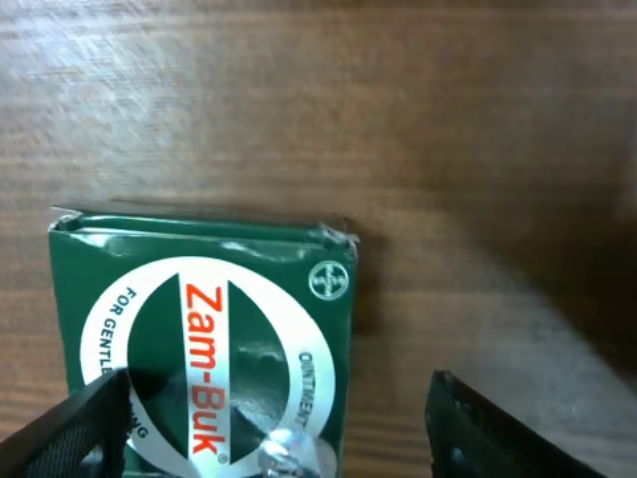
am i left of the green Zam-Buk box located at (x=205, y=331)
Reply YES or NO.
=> NO
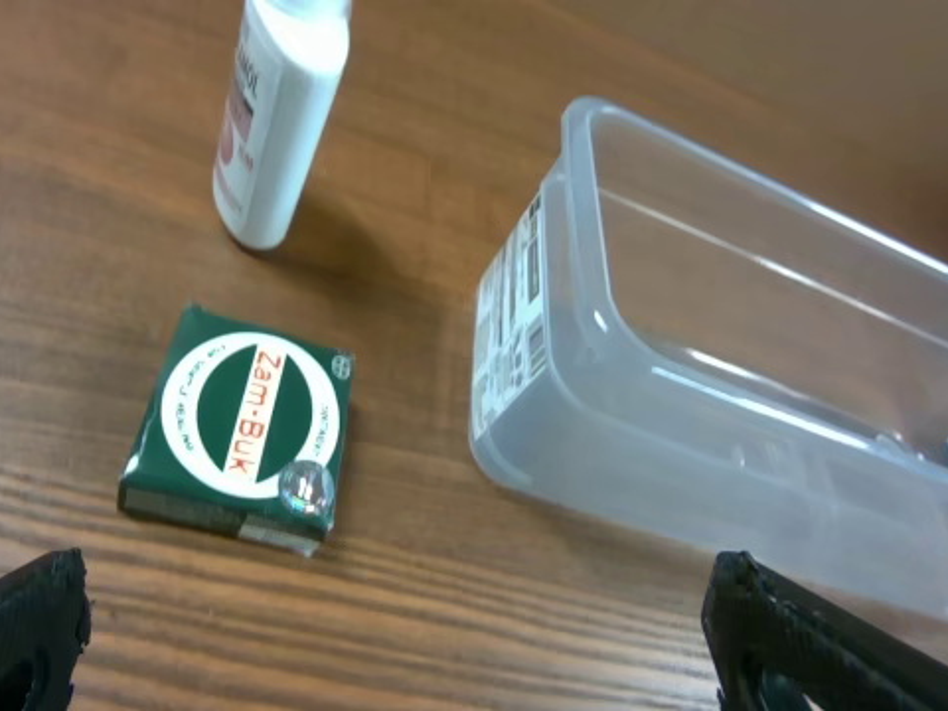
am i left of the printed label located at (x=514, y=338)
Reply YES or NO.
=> YES
